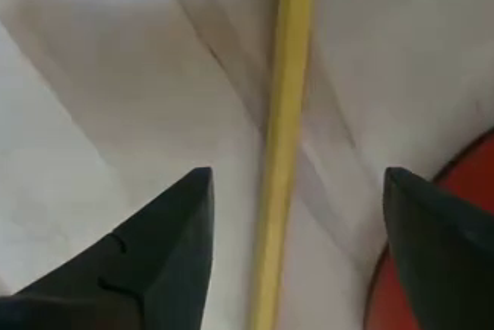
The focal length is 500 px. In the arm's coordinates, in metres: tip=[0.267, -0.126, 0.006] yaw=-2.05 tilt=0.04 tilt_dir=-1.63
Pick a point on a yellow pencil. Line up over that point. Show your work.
Yellow pencil: at (286, 75)
Where the gripper would land: (303, 150)
Gap right in the image ≈ -0.005 m
Gap up in the image ≈ 0.021 m
Image right, in the arm's axes = (cos(yaw), sin(yaw)) = (cos(-2.05), sin(-2.05)) = (-0.461, -0.887)
Image up, in the arm's axes = (-sin(yaw), cos(yaw)) = (0.887, -0.461)
Move = gap right × image right + gap up × image up = -0.005 × (-0.461, -0.887) + 0.021 × (0.887, -0.461) = (0.021, -0.005) m
Target = tip + move = (0.267, -0.126) + (0.021, -0.005) = (0.288, -0.131) m
Distance to move = √(0.021² + (-0.005)²) = 0.022 m
Lined up before the move (within 0.02 m)? 0.022 ≥ 0.02, so no
